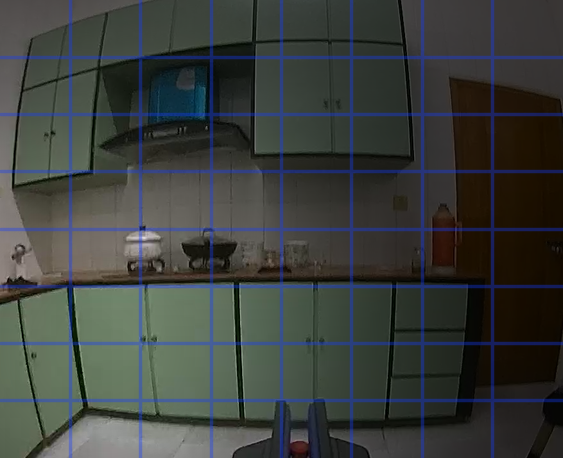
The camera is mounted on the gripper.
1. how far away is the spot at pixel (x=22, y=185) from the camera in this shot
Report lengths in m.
2.08 meters
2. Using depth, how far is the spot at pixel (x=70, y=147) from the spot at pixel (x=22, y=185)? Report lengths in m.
0.43 meters
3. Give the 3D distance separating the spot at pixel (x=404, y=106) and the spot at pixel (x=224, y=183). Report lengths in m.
1.15 meters
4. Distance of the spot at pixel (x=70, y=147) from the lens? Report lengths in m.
2.03 meters
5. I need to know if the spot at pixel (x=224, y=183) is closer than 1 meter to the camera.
No
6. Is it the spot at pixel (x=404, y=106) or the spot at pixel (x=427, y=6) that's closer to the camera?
The spot at pixel (x=404, y=106)
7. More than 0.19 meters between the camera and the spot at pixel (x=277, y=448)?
No
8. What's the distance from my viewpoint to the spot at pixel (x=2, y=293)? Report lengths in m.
1.40 meters
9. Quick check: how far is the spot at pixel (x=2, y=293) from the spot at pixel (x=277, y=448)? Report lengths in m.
1.80 meters
